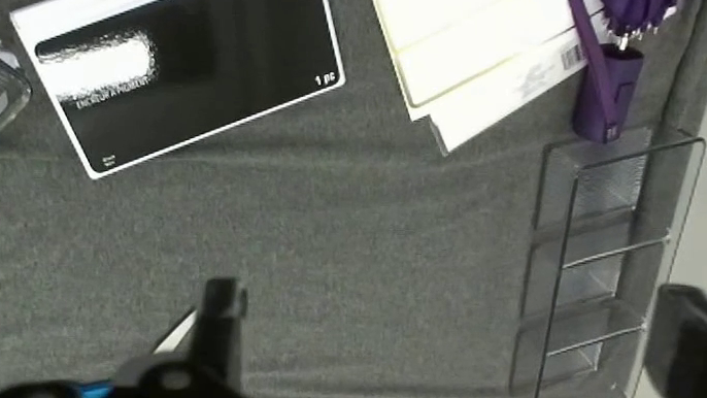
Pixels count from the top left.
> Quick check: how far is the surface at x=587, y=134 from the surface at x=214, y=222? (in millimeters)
325 millimeters
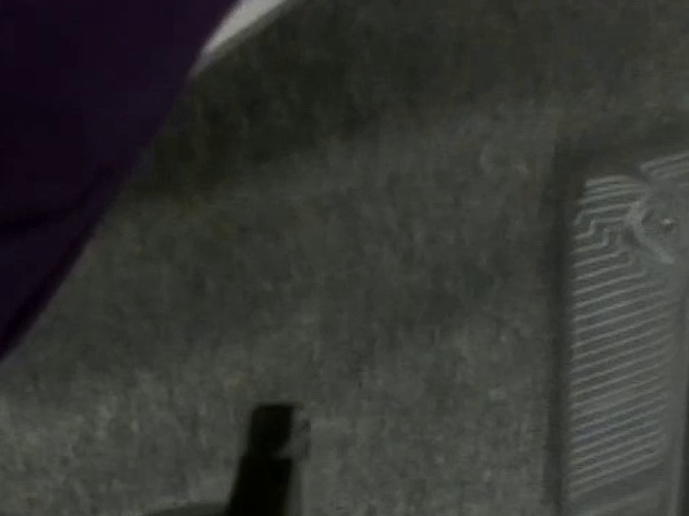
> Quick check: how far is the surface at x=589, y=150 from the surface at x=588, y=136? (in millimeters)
3 millimeters
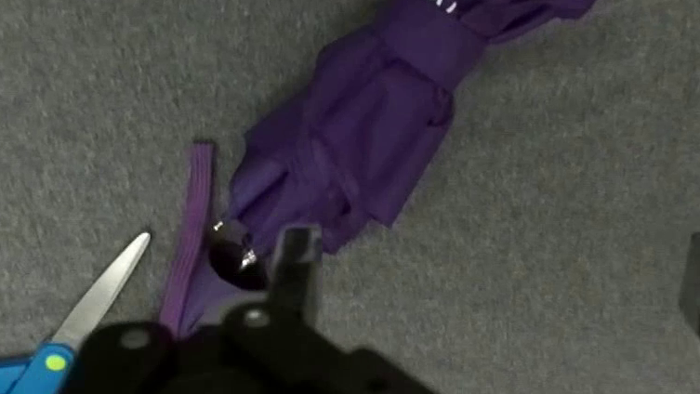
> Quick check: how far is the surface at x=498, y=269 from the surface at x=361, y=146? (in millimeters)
146 millimeters
